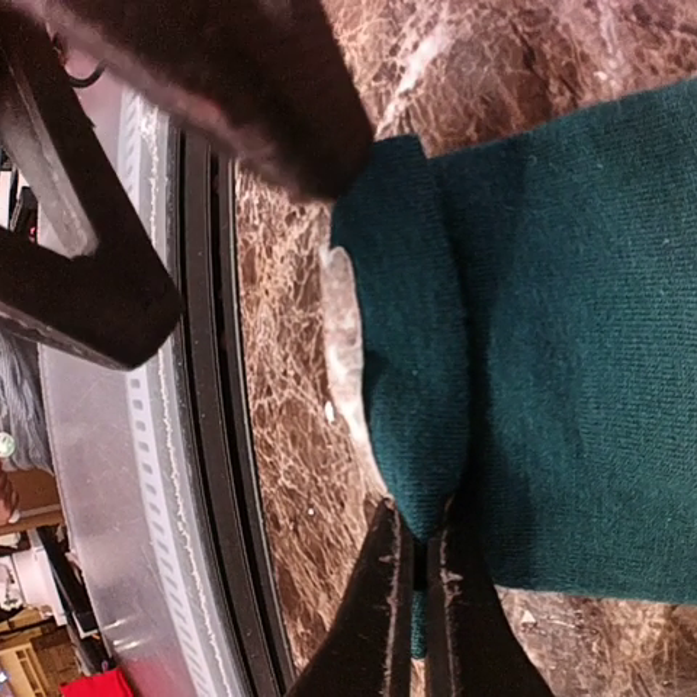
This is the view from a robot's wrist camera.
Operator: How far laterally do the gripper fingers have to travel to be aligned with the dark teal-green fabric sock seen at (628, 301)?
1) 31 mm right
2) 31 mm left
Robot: 1)
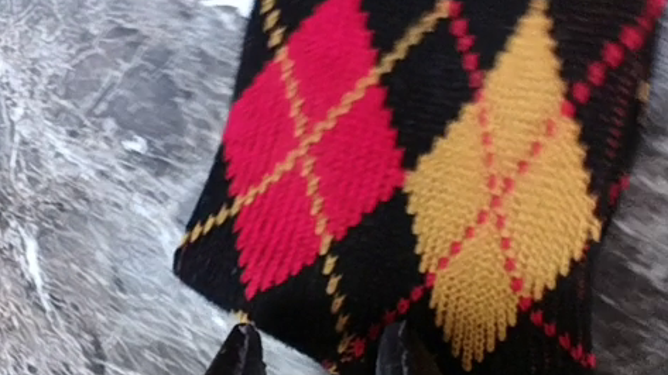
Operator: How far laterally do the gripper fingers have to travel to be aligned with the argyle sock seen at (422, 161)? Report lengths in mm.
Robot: 18 mm right
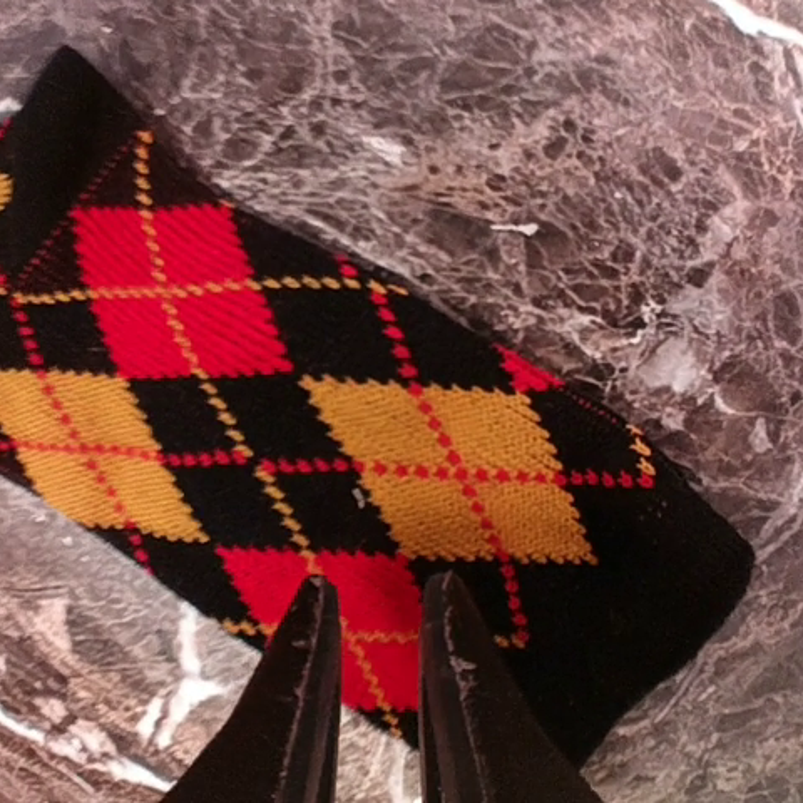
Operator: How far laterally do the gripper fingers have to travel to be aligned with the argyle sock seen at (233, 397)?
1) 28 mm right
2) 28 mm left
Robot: 2)
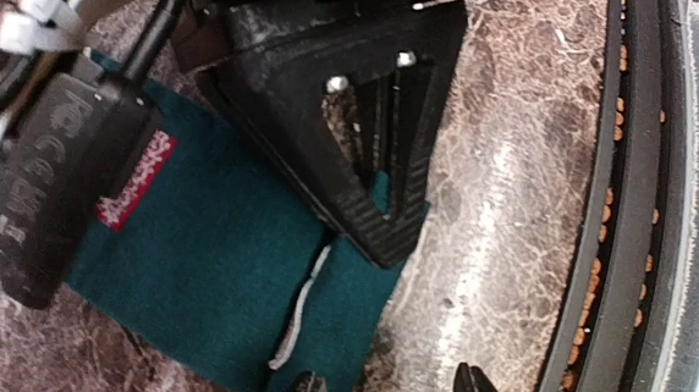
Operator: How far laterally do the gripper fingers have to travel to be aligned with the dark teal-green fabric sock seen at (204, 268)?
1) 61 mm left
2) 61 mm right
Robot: 1)
